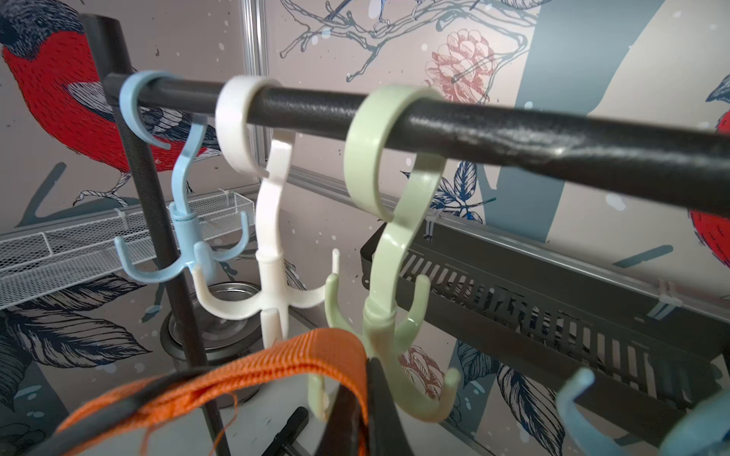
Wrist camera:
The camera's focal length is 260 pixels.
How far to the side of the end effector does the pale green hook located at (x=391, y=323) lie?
Around 0.01 m to the right.
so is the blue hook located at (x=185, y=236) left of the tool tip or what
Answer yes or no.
Yes.
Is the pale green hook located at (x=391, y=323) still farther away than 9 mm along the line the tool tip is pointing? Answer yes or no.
Yes.
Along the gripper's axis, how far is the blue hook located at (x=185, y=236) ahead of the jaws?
It's 0.10 m.
